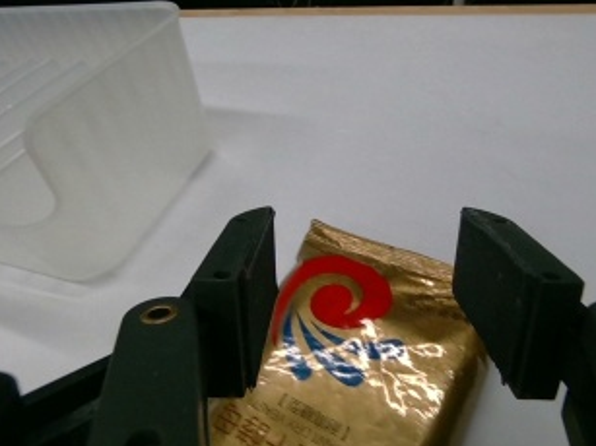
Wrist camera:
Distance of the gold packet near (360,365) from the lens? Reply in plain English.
Close to 14.8 cm.
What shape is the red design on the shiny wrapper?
A curling swirl
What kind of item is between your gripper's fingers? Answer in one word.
Packet
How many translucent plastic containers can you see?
Just one
